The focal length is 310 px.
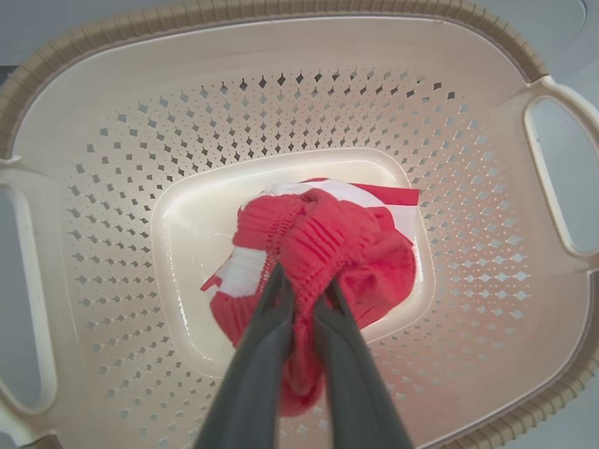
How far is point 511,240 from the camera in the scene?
0.573 feet

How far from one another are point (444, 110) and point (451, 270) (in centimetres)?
11.0

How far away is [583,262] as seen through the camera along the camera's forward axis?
0.462 ft

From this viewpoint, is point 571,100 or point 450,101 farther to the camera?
point 450,101

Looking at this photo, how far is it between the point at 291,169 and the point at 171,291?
0.136m

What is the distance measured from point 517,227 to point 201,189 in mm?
220

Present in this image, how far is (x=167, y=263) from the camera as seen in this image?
23.1 cm

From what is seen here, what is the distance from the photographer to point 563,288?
0.487 ft

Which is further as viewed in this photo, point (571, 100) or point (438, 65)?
point (438, 65)

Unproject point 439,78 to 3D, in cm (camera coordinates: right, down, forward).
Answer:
(9.1, -9.5, 19.7)

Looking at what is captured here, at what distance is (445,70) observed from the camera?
19.2 cm

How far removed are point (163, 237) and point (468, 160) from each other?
0.732ft

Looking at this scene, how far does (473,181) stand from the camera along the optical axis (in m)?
0.196

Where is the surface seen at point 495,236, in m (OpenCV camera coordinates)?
(0.122, 0.007, 0.183)

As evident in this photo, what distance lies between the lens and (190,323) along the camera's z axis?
22.9 centimetres

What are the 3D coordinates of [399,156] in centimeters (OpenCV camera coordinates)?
(8.2, -5.5, 24.9)

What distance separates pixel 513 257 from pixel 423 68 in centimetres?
13.2

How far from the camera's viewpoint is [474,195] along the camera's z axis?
0.196 metres

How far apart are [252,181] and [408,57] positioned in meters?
0.143

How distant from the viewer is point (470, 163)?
0.645ft
